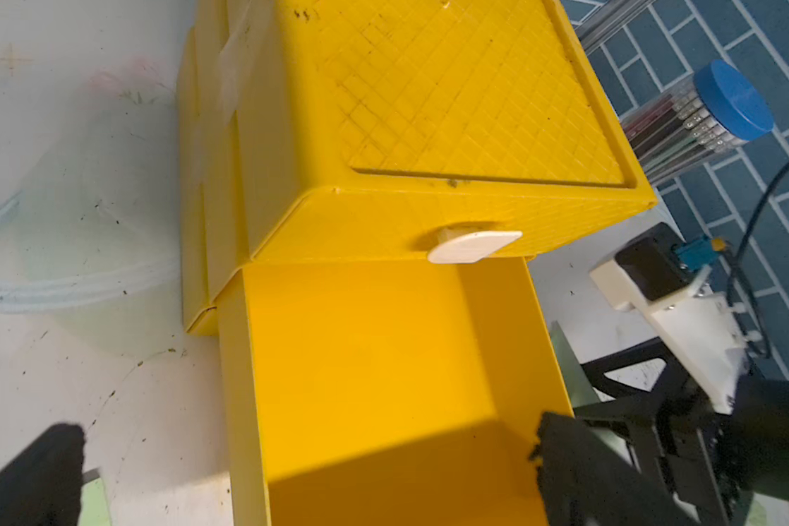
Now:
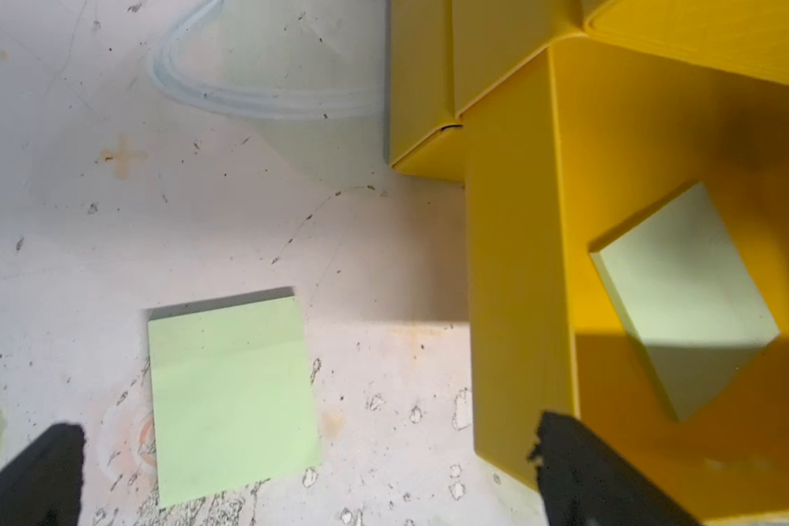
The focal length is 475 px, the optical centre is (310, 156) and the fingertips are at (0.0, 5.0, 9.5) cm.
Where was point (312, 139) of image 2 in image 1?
[113, 317]
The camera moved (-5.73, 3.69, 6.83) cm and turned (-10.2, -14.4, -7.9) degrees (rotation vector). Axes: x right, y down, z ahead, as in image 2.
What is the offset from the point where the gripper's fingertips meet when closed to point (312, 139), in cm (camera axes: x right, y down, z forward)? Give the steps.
Same point in image 1: (113, 317)
Lens distortion: small
With the camera's turn undone = (113, 317) rotated by (10.2, 14.4, 7.9) degrees = (234, 202)
Shift in x = 234 - 312 = -78 px
Pixels from centre = 234 - 310 = -76 px
Depth = (focal length * move right - pixels from centre * move ahead) / shift = (475 * (-5.73) - (-76) * 6.83) / (-78) = (-2721.75 - (-519.08)) / (-78) = -2202.67 / (-78) = 28.2 cm
Right of the camera = (x - centre x) * depth / focal length = (312 - 310) * 28.2 / 475 = 0.1 cm
Down from the camera = (y - centre y) * depth / focal length = (139 - 156) * 28.2 / 475 = -1.0 cm
Offset = (right, down, depth) - fingertips = (0.1, -1.0, 28.2) - (0.0, 5.0, 9.5) = (0.1, -6.0, 18.7) cm
If I closed now, would that point be between the fingertips? no
